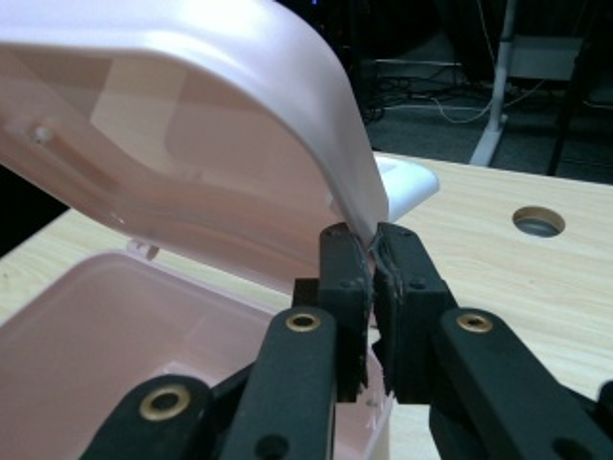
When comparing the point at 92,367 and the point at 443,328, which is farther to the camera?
the point at 92,367

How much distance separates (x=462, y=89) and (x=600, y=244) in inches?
72.39

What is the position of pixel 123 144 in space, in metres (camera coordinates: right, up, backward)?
(-0.083, 0.039, -0.194)

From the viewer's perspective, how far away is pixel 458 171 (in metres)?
0.50

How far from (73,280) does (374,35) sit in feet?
7.29

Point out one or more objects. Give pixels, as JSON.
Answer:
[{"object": "lid", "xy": [240, 123]}]

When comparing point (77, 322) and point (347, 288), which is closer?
point (347, 288)

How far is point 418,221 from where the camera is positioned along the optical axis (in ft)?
1.45

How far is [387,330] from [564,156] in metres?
1.74

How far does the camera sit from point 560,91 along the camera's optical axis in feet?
5.77

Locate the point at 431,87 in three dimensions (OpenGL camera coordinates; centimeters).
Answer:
(64.2, 72.8, -208.6)

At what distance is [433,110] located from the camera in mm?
1904

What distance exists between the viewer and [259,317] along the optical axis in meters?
0.23

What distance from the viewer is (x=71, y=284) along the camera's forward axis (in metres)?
0.27

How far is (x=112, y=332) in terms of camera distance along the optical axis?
0.30 m

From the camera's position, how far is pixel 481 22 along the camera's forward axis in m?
1.73

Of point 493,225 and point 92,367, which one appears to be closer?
point 92,367

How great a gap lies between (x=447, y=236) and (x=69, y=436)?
353mm
